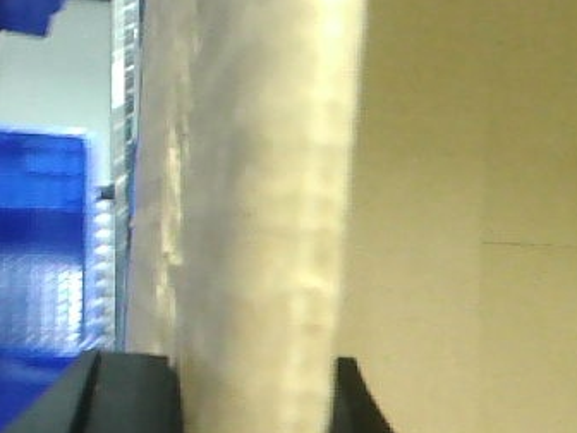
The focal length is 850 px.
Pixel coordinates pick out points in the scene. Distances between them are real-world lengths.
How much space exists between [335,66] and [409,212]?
0.271m

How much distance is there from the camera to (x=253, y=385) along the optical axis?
0.247 feet

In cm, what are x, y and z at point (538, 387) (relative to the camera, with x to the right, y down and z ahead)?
(9.9, 6.8, 35.3)

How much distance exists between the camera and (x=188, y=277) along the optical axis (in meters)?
0.107

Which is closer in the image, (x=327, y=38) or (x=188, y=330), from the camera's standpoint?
(x=327, y=38)

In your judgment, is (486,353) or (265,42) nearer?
(265,42)

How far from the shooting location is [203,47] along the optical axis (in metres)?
0.112

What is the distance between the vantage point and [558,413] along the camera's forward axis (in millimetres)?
354

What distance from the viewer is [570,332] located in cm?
35.9

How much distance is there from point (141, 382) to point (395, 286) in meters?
0.230

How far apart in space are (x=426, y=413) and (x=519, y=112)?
0.125 m

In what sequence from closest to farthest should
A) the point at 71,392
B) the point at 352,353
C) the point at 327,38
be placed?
the point at 327,38 < the point at 71,392 < the point at 352,353

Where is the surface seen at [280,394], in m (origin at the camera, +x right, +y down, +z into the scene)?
(-0.001, 0.015, 0.072)

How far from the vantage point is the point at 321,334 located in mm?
71

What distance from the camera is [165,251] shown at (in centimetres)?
13.9

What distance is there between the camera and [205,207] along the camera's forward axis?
97 millimetres

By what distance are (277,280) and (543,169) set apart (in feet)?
0.999

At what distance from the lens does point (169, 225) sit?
5.36 inches

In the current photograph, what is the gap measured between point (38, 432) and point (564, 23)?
0.314 meters

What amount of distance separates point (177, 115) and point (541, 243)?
0.247 meters

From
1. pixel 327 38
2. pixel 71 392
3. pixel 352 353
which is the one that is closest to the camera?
pixel 327 38

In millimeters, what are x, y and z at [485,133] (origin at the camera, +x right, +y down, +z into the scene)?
(77, -33, 349)

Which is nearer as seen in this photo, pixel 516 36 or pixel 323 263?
pixel 323 263
